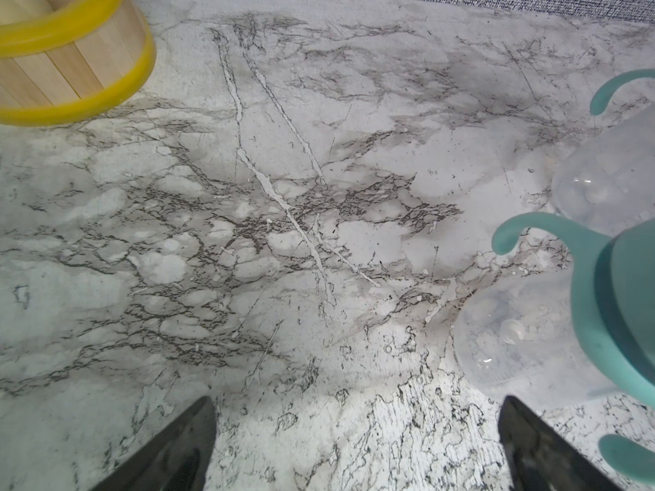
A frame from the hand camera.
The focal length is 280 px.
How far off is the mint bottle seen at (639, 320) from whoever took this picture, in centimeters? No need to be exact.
That's 8 centimeters.
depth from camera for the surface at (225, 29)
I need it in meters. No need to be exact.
Around 0.30 meters.
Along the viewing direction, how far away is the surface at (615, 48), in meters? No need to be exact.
Estimated at 0.40 meters.
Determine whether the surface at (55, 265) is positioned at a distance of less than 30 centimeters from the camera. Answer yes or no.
Yes
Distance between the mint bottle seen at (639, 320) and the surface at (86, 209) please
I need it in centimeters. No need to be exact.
I get 30 centimeters.
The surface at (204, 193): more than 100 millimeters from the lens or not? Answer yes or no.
Yes
